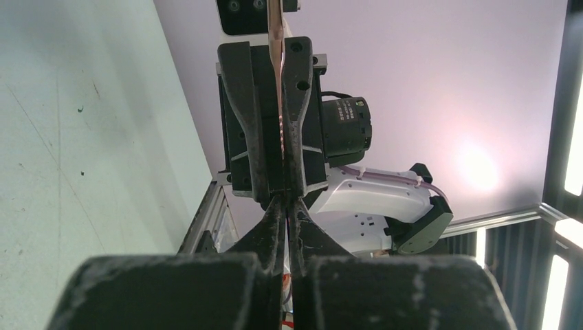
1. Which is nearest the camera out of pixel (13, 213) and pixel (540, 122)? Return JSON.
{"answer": "pixel (13, 213)"}
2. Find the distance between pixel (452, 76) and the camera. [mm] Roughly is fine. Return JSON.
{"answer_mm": 742}
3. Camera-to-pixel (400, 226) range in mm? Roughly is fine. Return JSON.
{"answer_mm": 443}
